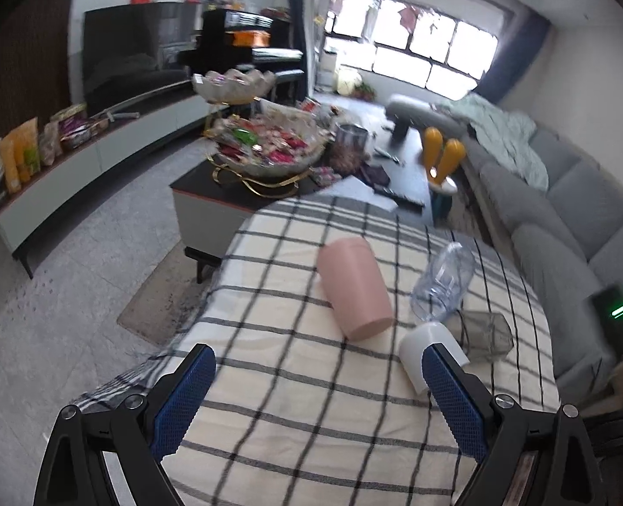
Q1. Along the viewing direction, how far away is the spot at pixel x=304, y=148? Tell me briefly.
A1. Roughly 67.3cm from the viewpoint.

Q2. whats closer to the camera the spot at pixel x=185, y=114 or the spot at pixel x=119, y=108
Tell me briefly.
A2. The spot at pixel x=119, y=108 is in front.

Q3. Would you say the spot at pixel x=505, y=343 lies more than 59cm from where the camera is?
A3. no

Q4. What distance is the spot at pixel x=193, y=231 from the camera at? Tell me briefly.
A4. The camera is 71.2cm from the spot at pixel x=193, y=231.

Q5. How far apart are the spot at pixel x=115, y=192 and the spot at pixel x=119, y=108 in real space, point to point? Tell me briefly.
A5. Around 58.6cm, point to point.

